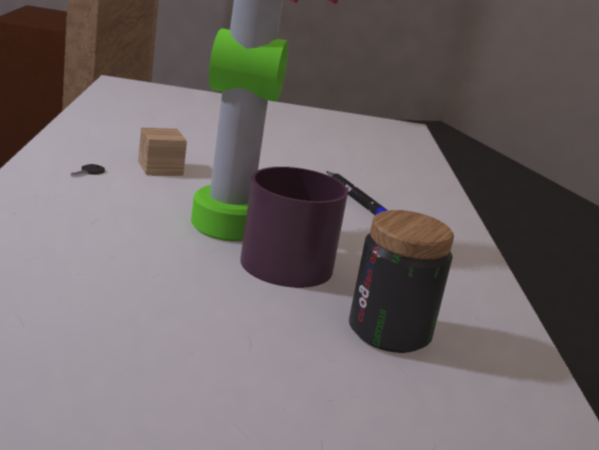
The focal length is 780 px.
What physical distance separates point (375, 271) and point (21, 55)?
2.014 meters

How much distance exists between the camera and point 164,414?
0.522 m

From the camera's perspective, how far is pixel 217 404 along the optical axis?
1.774ft

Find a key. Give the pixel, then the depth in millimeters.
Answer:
(90, 170), 898 millimeters

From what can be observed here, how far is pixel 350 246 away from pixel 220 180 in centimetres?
15.6

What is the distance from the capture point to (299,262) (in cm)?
70.7

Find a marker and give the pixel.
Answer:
[359, 195]

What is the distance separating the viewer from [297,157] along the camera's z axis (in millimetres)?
1074

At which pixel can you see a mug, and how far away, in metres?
[292,226], 0.693 metres

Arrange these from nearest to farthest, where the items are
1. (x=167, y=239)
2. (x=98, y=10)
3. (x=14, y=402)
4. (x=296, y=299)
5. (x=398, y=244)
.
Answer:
(x=14, y=402) < (x=398, y=244) < (x=296, y=299) < (x=167, y=239) < (x=98, y=10)

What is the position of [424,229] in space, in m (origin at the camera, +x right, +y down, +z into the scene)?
(0.101, 0.004, 0.623)

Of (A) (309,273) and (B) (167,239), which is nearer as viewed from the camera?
(A) (309,273)

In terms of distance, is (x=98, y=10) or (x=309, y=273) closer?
(x=309, y=273)

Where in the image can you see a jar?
(401, 281)

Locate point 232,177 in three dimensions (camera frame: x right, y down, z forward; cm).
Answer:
(-6.7, -4.8, 77.5)

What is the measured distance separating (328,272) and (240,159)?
0.470 feet

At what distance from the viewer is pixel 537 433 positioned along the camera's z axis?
0.566 meters

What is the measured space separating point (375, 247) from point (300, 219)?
0.317 ft

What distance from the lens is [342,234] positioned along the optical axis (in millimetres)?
851

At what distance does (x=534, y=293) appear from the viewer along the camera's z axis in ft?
7.920

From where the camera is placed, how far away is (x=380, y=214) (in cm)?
64.0
